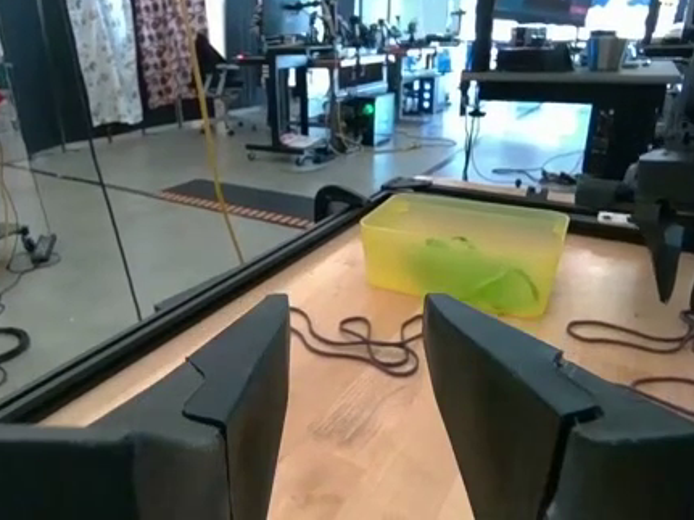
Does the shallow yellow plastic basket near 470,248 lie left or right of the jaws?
Right
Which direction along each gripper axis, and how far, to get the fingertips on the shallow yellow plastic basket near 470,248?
Right: 0.133 m, down: 0.114 m, forward: 0.337 m
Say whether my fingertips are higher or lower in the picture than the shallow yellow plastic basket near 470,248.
Lower
